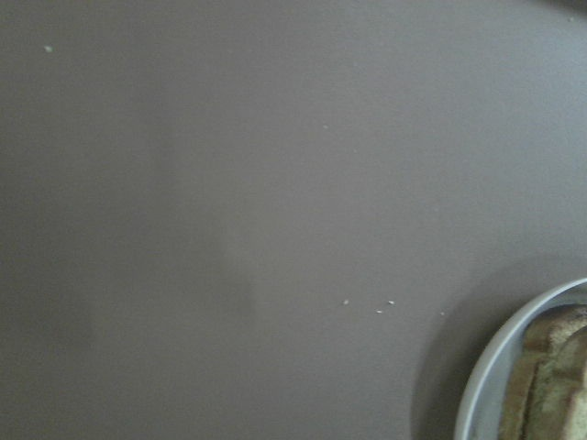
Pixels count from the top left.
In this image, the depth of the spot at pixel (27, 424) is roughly 197 millimeters.
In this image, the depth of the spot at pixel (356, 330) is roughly 242 millimeters.
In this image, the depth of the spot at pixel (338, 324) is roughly 239 millimeters.
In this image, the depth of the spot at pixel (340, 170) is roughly 239 millimeters.
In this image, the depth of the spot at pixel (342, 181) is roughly 240 millimeters.
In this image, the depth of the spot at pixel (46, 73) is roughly 199 millimeters.
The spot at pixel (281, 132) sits 230 millimeters from the camera.
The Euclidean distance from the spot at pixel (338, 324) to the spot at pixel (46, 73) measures 194 millimeters.
